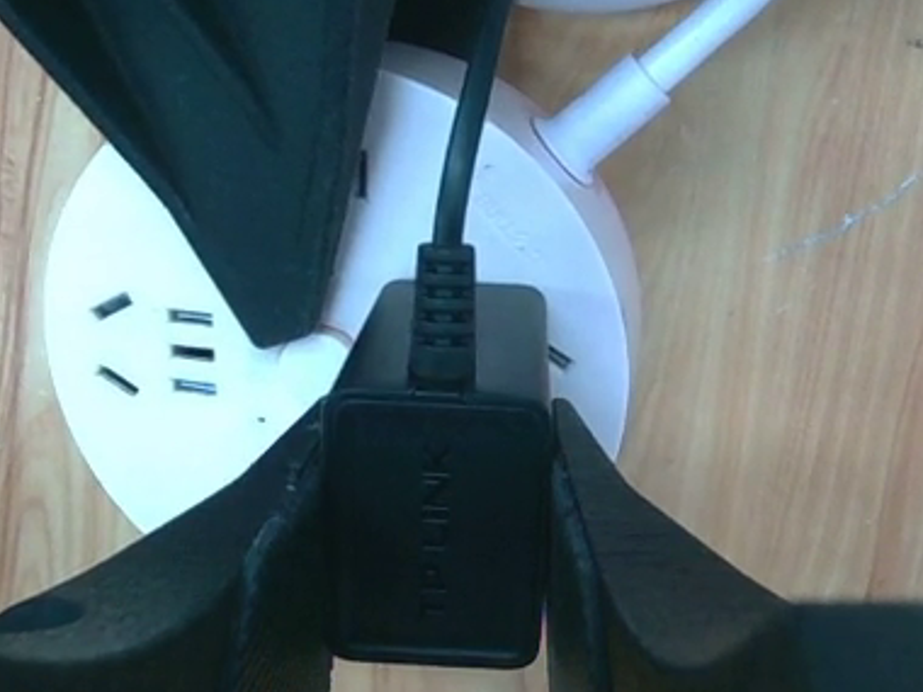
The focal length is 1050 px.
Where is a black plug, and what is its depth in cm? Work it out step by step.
Pixel: (433, 450)
Edges: (438, 299), (438, 664)
Size in pixels = 664 - 299 = 365 px
Physical size ~ 4.4 cm
Depth = focal length * physical size / size in pixels = 1050 * 4.4 / 365 = 12.7 cm
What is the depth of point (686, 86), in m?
0.209
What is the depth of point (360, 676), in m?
0.224
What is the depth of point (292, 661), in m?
0.095
